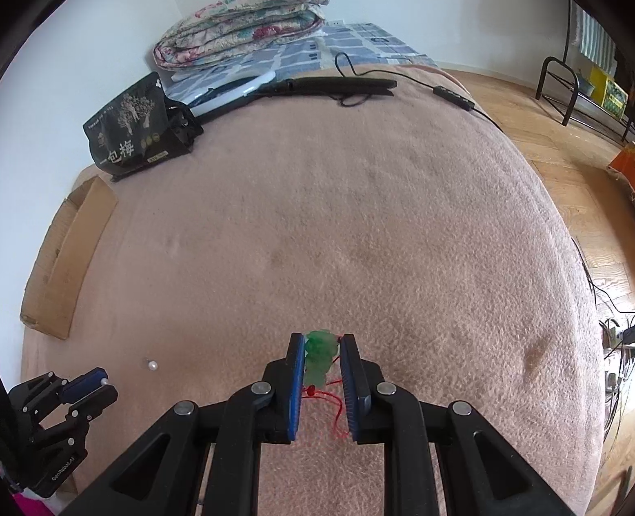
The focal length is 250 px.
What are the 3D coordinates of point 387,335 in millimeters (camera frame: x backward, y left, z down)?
(-154, -46, 50)

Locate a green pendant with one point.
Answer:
(318, 358)

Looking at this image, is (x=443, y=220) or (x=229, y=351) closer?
(x=229, y=351)

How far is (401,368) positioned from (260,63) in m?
0.863

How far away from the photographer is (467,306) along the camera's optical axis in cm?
15.1

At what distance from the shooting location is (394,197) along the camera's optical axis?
207mm

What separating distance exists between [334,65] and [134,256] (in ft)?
1.802

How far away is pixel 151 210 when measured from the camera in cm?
27.6

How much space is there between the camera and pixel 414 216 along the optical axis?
194mm

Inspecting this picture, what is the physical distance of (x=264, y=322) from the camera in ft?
0.570

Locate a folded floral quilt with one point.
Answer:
[243, 27]

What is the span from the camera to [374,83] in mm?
301

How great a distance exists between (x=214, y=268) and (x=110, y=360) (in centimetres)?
16.1

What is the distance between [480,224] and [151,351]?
0.308 metres

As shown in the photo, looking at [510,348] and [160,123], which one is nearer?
[510,348]

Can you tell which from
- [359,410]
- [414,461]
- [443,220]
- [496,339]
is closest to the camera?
[414,461]

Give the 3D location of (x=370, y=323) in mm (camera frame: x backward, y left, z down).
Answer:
(-160, -35, 43)

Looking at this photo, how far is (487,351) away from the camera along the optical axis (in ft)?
0.438

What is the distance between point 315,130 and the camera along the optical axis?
0.287 m
